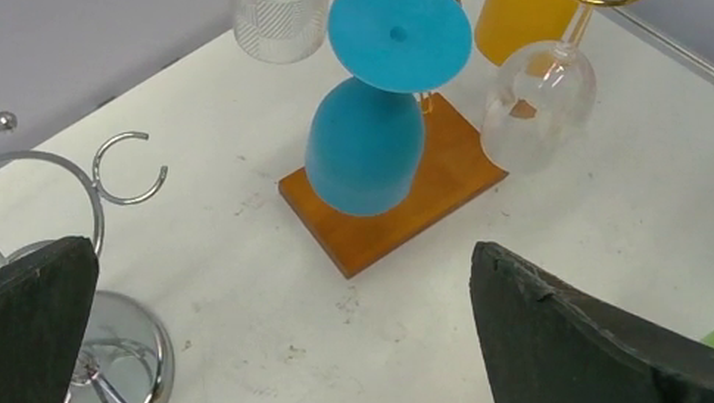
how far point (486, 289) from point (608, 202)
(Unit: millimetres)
About 595 mm, straight-line.
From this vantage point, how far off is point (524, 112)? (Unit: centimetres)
44.7 cm.
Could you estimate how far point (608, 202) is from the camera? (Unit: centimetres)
Estimated at 68.6 cm.
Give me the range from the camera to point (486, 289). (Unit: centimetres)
Close to 13.9 cm.
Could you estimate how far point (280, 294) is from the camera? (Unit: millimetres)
Looks like 598 mm.
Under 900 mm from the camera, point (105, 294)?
Yes.
